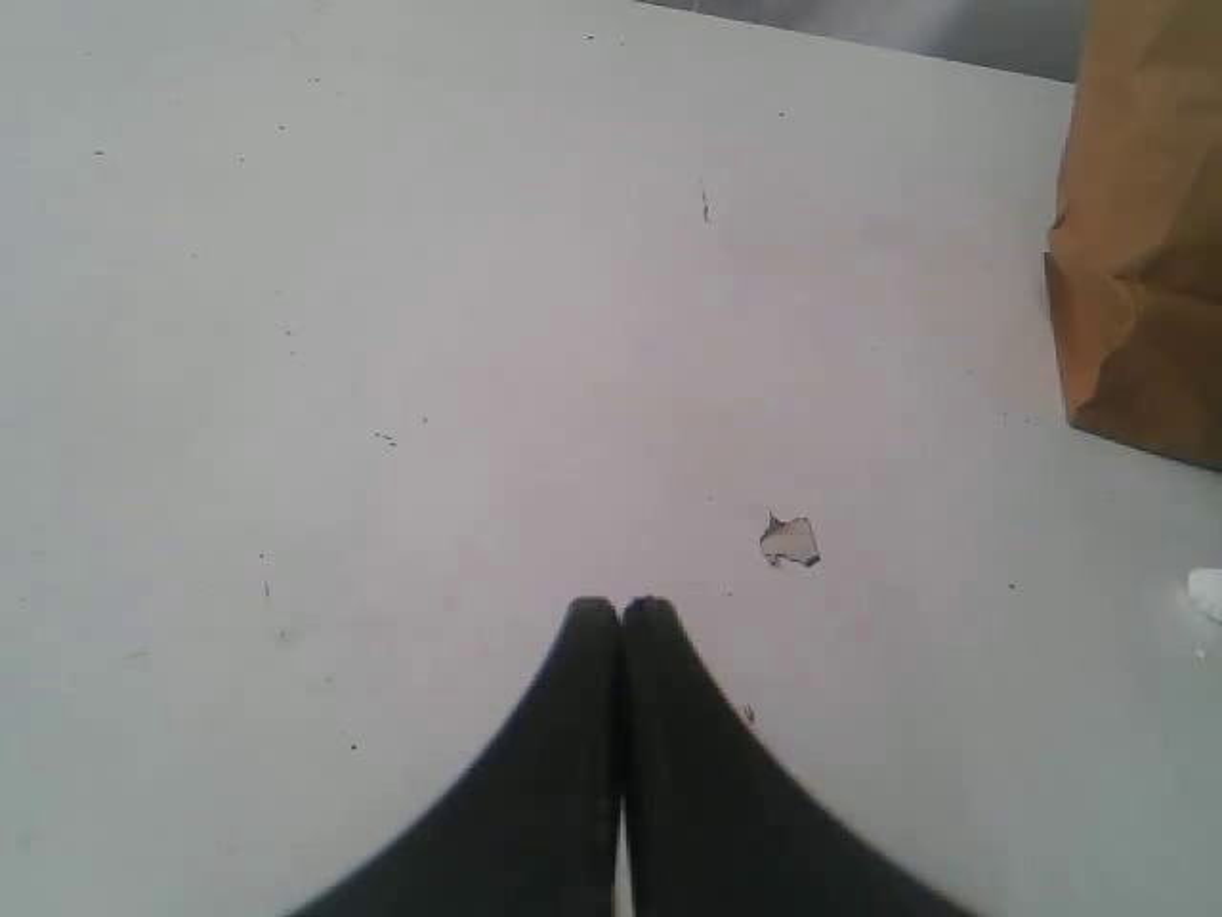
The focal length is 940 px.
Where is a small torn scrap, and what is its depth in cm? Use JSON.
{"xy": [787, 539], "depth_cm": 31.9}
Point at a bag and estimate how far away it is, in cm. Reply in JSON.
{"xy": [1135, 239], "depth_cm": 36.2}
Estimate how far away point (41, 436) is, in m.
0.30
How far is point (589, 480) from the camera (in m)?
0.32
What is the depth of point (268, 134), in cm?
45.2
